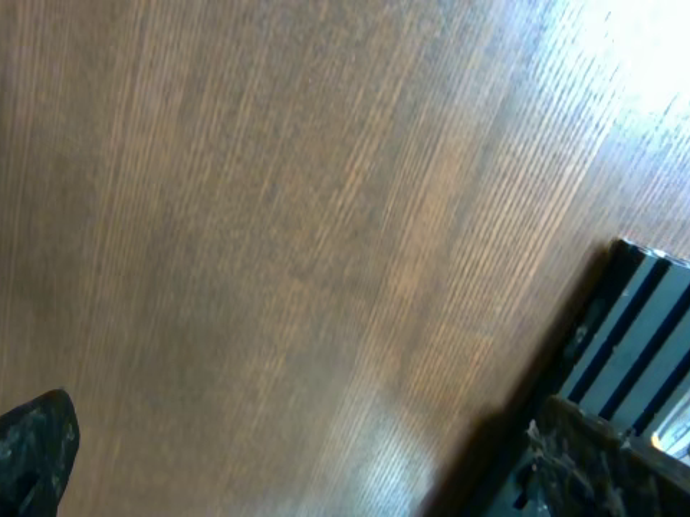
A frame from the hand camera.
Determine the additional camera distance of the point at (x=197, y=319) over the point at (x=298, y=52).
1.9 inches
Does the camera see the point at (x=164, y=190) at a greater distance than the point at (x=197, y=438)?
No
The point at (x=147, y=329): more than 25 inches from the lens or not?
No
How far is it from the point at (x=197, y=438) over to the point at (x=298, y=52)?
9.0 inches
How far is the point at (x=522, y=216) away from the point at (x=147, y=329)?
8.1 inches
